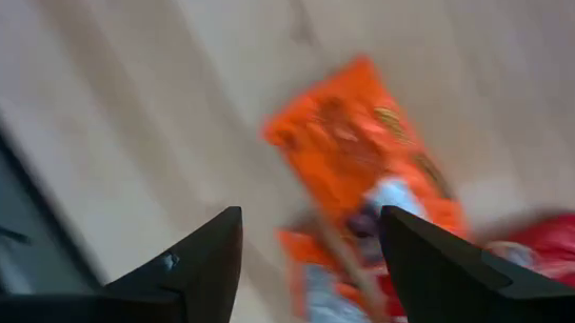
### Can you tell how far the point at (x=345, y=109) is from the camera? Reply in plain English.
From the lens, the point at (x=345, y=109) is about 131 mm away.

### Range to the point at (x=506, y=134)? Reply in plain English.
Measured from the camera, the point at (x=506, y=134) is 124 mm away.

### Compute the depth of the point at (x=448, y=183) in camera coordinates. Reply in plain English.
From where the picture was taken, the point at (x=448, y=183) is about 135 mm away.

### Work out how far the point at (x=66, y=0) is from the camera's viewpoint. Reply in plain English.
From the viewpoint of this photo, the point at (x=66, y=0) is 163 mm away.

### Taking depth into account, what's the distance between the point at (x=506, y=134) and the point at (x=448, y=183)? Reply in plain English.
The 3D distance between the point at (x=506, y=134) and the point at (x=448, y=183) comes to 27 mm.

